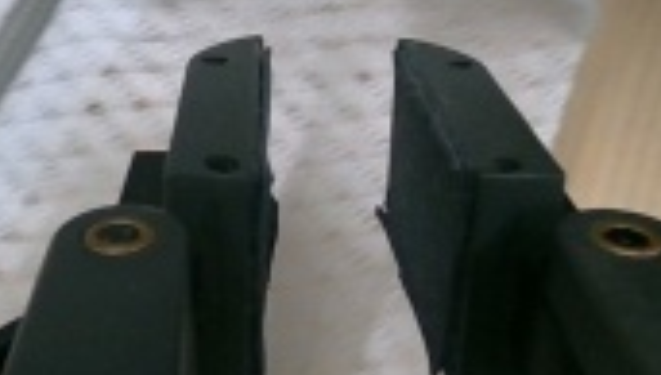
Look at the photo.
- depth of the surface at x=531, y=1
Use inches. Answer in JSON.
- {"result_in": 6.6}
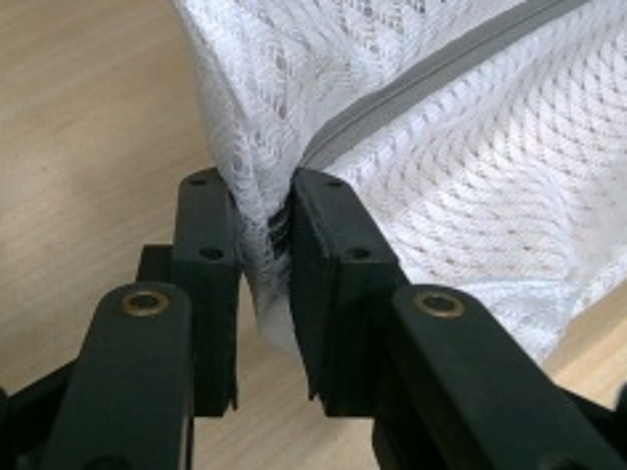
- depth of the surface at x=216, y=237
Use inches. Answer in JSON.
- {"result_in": 3.4}
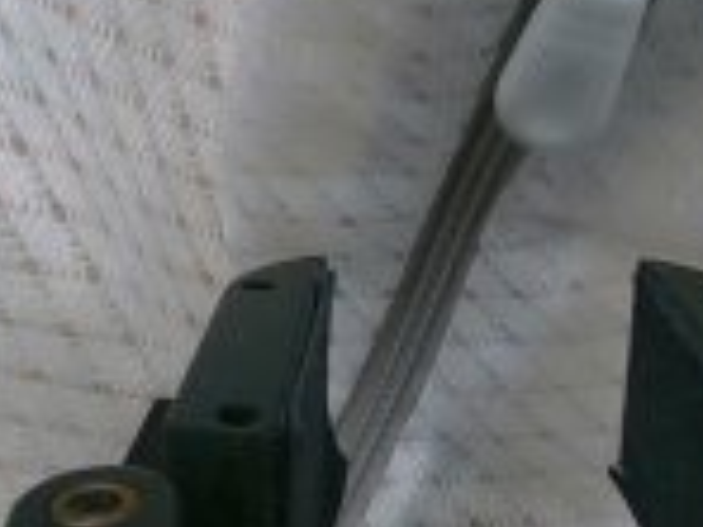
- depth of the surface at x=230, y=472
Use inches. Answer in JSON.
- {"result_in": 2.8}
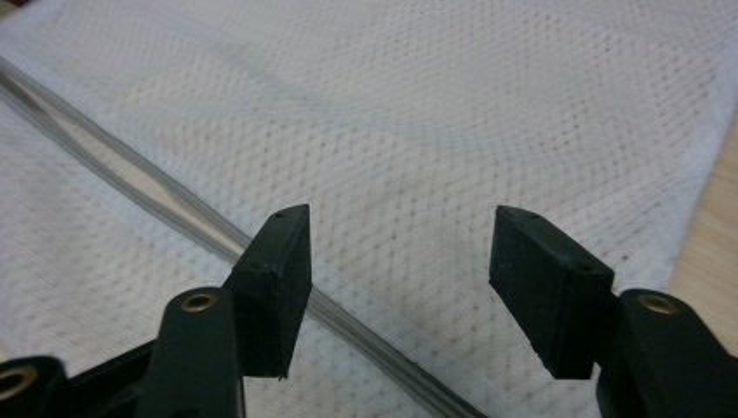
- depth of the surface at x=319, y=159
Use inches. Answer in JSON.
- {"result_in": 6.9}
